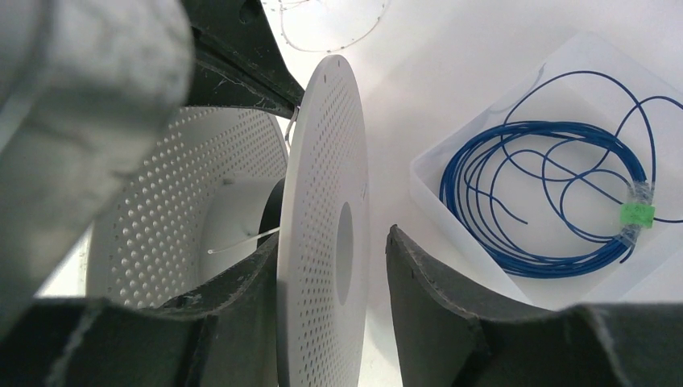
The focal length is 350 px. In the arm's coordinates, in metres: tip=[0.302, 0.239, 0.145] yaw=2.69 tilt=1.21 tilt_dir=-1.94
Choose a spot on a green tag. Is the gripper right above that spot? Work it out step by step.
Green tag: pixel (636, 211)
Spot straight below the gripper: (340, 233)
Offset right in the image ≈ 0.188 m
Offset up in the image ≈ 0.032 m
Image right, in the arm's axes = (cos(yaw), sin(yaw)) = (cos(2.69), sin(2.69)) = (-0.900, 0.436)
Image up, in the arm's axes = (-sin(yaw), cos(yaw)) = (-0.436, -0.900)
Move = offset right × image right + offset up × image up = 0.188 × (-0.900, 0.436) + 0.032 × (-0.436, -0.900) = (-0.183, 0.053) m
Goal = tip + move = (0.302, 0.239) + (-0.183, 0.053) = (0.119, 0.292) m
Distance to move = √((-0.183)² + 0.053²) = 0.191 m
Lined up (within 0.02 m)? 0.191 ≥ 0.02, so no
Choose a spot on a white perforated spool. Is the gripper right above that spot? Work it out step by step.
White perforated spool: pixel (320, 322)
Spot straight below the gripper: (340, 233)
Offset right in the image ≈ -0.003 m
Offset up in the image ≈ -0.035 m
Image right, in the arm's axes = (cos(yaw), sin(yaw)) = (cos(2.69), sin(2.69)) = (-0.900, 0.436)
Image up, in the arm's axes = (-sin(yaw), cos(yaw)) = (-0.436, -0.900)
Move = offset right × image right + offset up × image up = -0.003 × (-0.900, 0.436) + (-0.035) × (-0.436, -0.900) = (0.018, 0.030) m
Goal = tip + move = (0.302, 0.239) + (0.018, 0.030) = (0.320, 0.269) m
Distance to move = √(0.018² + 0.030²) = 0.035 m
Lined up (within 0.02 m)? 0.035 ≥ 0.02, so no
